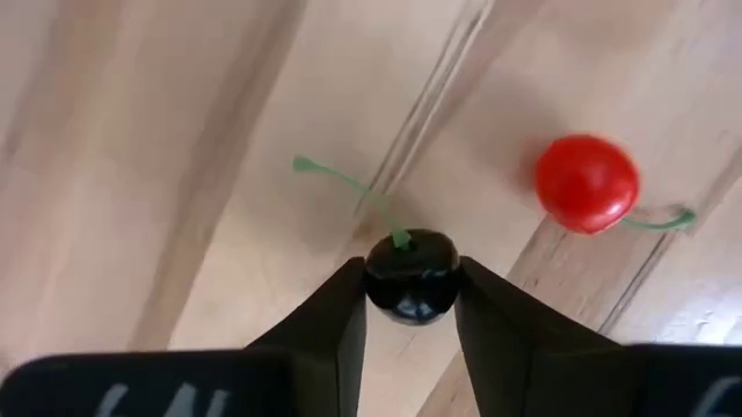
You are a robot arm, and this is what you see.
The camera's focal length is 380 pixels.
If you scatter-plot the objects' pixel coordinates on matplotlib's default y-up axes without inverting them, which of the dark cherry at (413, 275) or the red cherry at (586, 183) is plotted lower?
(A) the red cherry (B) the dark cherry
(A) the red cherry

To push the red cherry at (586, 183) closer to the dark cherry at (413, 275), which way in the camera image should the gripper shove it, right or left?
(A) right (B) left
(B) left

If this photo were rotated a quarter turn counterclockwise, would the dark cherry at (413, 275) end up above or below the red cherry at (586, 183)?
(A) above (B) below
(B) below

